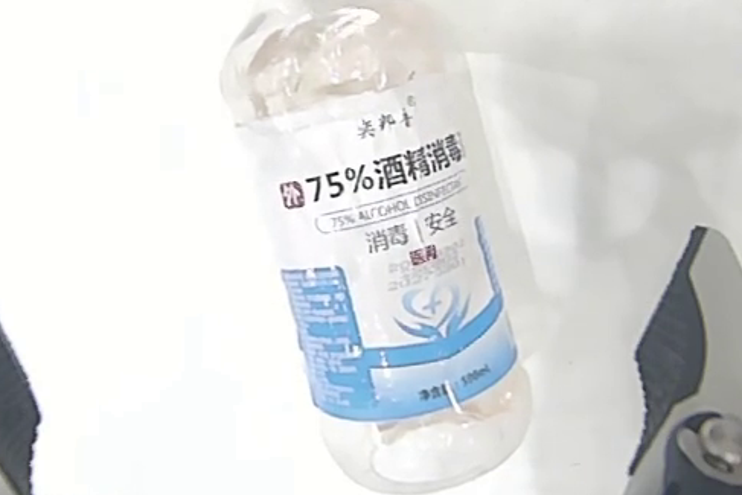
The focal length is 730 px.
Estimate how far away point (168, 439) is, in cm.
29.6
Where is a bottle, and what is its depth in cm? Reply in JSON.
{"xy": [352, 105], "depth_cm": 18.5}
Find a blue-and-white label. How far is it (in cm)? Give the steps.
Position in the image: (380, 200)
Edge pixels: (353, 97), (434, 410)
Apparent size = sqrt((434 - 353)**2 + (410 - 97)**2) = 323 px
True size ~ 8.9 cm
Distance from the camera = focal length * true size / apparent size = 730 * 8.9 / 323 = 20.1 cm
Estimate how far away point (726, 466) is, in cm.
8.4
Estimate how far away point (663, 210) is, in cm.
23.8
